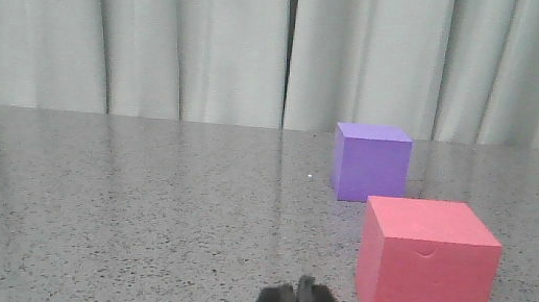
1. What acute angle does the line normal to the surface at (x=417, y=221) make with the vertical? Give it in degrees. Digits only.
0
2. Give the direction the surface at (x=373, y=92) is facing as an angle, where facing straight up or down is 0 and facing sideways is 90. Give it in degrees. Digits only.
89
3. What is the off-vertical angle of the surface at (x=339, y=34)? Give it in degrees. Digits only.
1
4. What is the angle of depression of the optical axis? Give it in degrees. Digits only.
15
